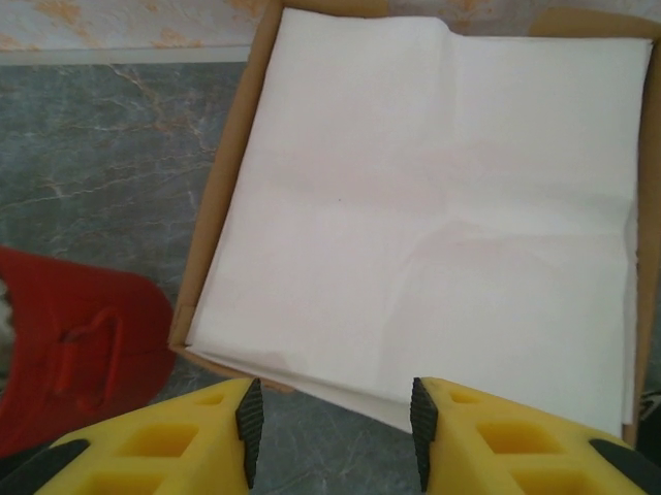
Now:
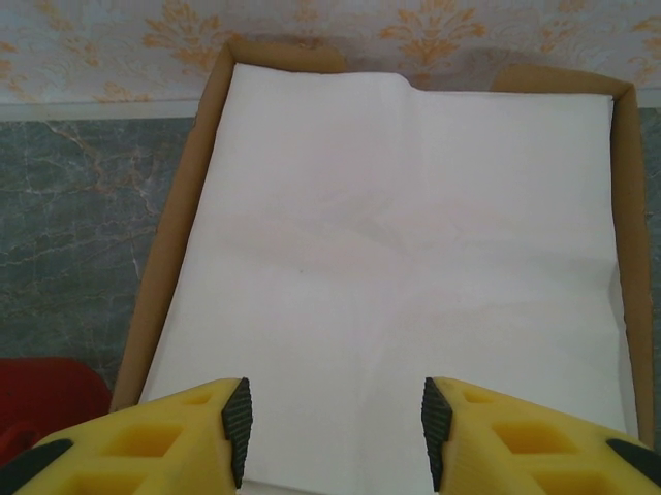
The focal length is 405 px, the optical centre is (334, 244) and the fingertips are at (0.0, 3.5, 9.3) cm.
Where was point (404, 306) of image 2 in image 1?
[430, 236]
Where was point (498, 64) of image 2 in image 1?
[539, 9]
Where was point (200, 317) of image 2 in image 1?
[248, 242]
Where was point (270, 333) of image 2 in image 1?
[308, 259]
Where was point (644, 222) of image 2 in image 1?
out of view
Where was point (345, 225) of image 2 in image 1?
[380, 162]
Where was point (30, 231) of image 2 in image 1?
[100, 163]
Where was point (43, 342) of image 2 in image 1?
[114, 260]
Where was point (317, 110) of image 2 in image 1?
[359, 54]
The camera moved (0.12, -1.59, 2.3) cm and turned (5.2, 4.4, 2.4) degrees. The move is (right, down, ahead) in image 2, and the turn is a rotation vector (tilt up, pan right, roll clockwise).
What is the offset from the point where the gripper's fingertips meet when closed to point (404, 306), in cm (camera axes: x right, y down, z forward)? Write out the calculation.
Match in image 1: (430, 236)
Lens distortion: small
With the camera's turn undone = (430, 236) rotated by (-5.2, -4.4, -2.4) degrees = (398, 269)
Disparity in y = 269 - 306 = -37 px
Pixels from centre = 269 - 244 = 25 px
Depth = (focal length · move down - pixels from centre · move ahead) / disparity = (405 · (-1.59) - 25 · 2.3) / (-37) = (-643.95 - 57.5) / (-37) = -701.45 / (-37) = 19.0 cm
Right of the camera = (x - centre x) · depth / focal length = (404 - 334) · 19.0 / 405 = 3.3 cm
Down from the camera = (y - centre y) · depth / focal length = (306 - 244) · 19.0 / 405 = 2.9 cm
From the fingertips = (right, down, depth) - fingertips = (3.3, 2.9, 19.0) - (0.0, 3.5, 9.3) = (3.3, -0.6, 9.7) cm
Between the fingers? no
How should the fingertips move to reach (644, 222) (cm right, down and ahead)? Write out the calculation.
Match in image 1: out of view, so can't triangulate
Depth by eye ≈ 17.4 cm
Right of the camera ≈ 13.5 cm
Down from the camera ≈ -1.0 cm
From the fingertips = (right, down, depth) - fingertips = (13.5, -1.0, 17.4) - (0.0, 3.5, 9.3) = (13.5, -4.5, 8.1) cm
Between the fingers? no
